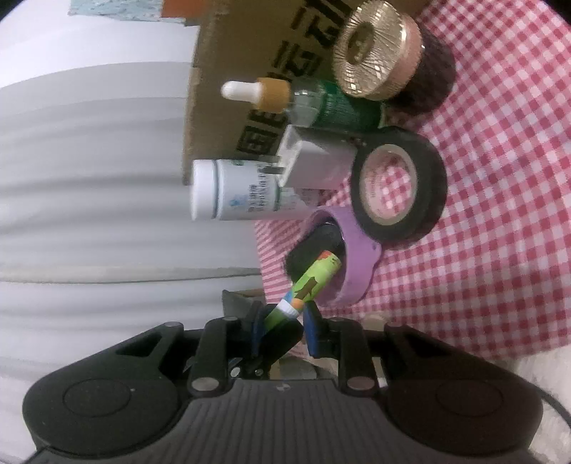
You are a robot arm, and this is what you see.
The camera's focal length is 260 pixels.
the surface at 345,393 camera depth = 5 centimetres
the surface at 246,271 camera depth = 115 centimetres
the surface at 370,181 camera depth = 16 centimetres
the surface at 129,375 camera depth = 5 centimetres
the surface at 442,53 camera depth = 9 centimetres
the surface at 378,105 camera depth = 14 centimetres
